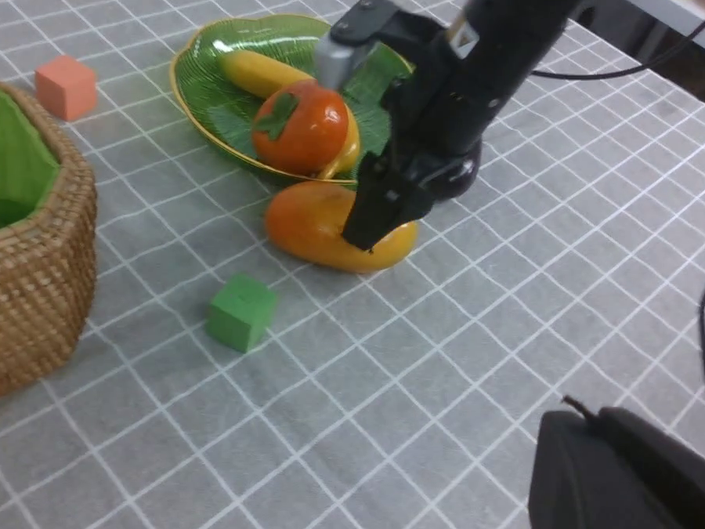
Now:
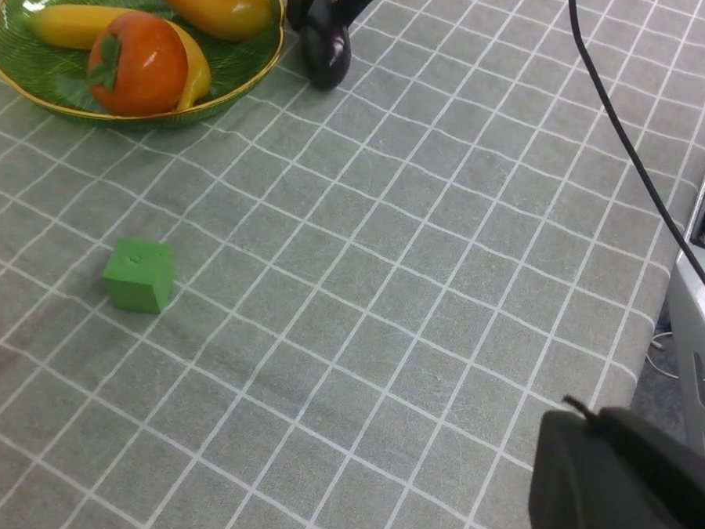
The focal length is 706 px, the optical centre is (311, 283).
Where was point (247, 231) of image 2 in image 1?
[346, 306]
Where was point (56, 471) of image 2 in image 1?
[107, 467]
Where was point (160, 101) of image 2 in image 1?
[308, 165]
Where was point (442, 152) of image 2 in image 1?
[545, 295]
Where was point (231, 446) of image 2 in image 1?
[272, 503]
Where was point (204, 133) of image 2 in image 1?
hidden
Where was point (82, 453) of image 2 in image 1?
[136, 458]
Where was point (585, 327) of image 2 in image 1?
hidden
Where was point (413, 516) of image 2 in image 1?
out of view
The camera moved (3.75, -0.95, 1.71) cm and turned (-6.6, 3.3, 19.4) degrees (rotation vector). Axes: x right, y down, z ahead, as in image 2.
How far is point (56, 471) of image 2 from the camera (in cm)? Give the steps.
Match in image 1: (107, 467)
Lens distortion: small
Corrected for the turn = (107, 467) rotated by (6.6, -3.3, -19.4) degrees = (128, 449)
Parallax in x = 128 - 56 = 72 px
Pixels from centre = 128 - 311 = -183 px
Depth = (focal length * move right - pixels from centre * move ahead) / parallax = (706 * 3.75 - (-183) * 1.71) / 72 = (2647.5 - (-312.93)) / 72 = 2960.43 / 72 = 41.1 cm
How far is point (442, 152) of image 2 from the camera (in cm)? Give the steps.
Match in image 1: (545, 295)
Lens distortion: small
Corrected for the turn = (545, 295) rotated by (6.6, -3.3, -19.4) degrees = (481, 144)
Parallax in x = 481 - 442 = 39 px
Pixels from centre = 481 - 311 = 170 px
Depth = (focal length * move right - pixels from centre * move ahead) / parallax = (706 * 3.75 - 170 * 1.71) / 39 = (2647.5 - 290.7) / 39 = 2356.8 / 39 = 60.4 cm
